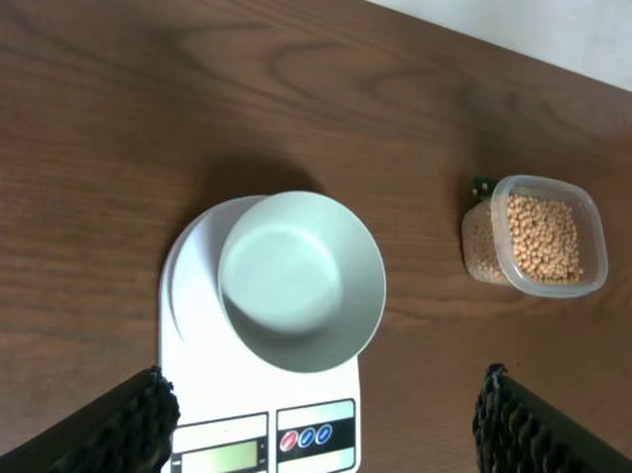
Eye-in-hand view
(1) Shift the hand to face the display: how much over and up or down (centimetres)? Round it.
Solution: Left by 8 cm, then down by 19 cm.
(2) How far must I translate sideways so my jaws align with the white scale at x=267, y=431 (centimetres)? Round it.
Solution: Left by 4 cm.
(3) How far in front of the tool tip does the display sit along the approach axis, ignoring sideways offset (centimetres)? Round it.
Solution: Around 13 cm.
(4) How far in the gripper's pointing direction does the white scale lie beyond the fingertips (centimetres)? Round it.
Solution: Around 15 cm.
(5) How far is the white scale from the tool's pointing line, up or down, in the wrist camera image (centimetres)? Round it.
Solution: Down by 19 cm.
